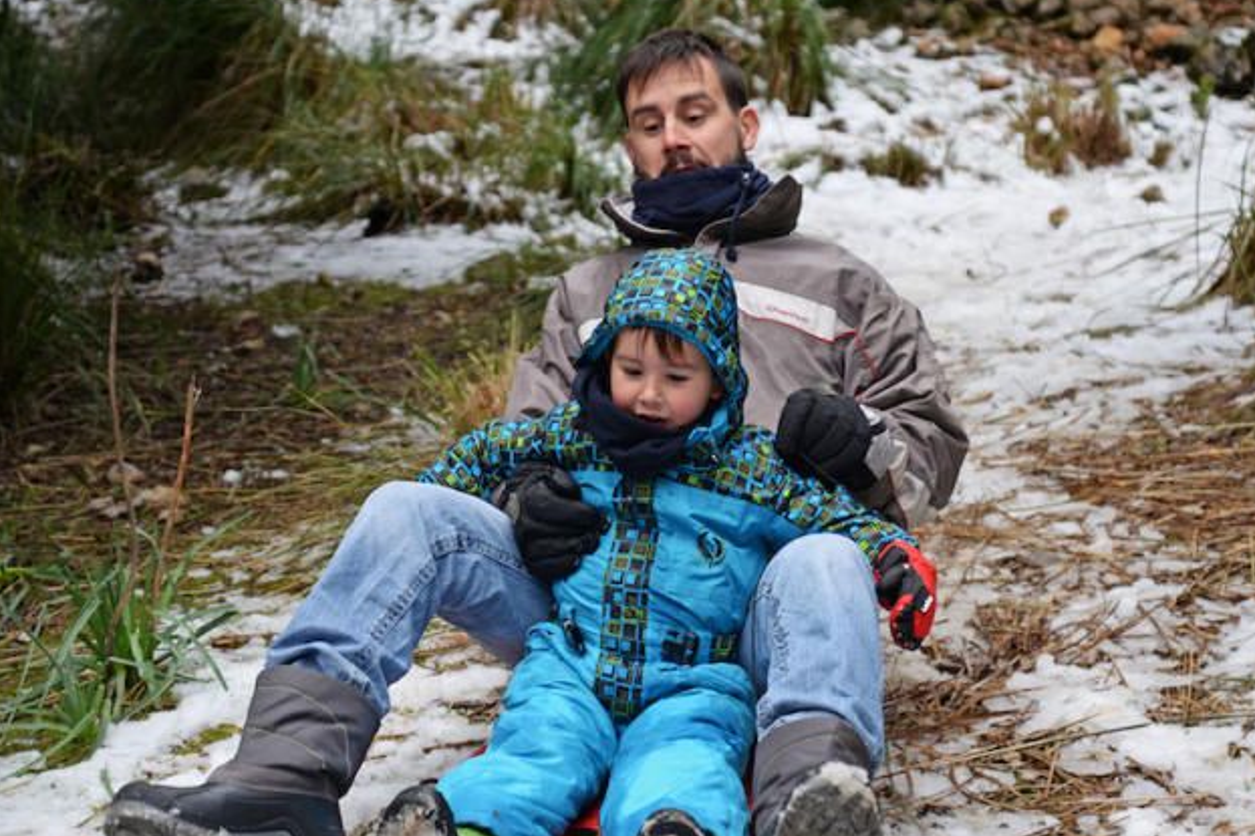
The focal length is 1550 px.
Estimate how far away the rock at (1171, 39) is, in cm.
739.1
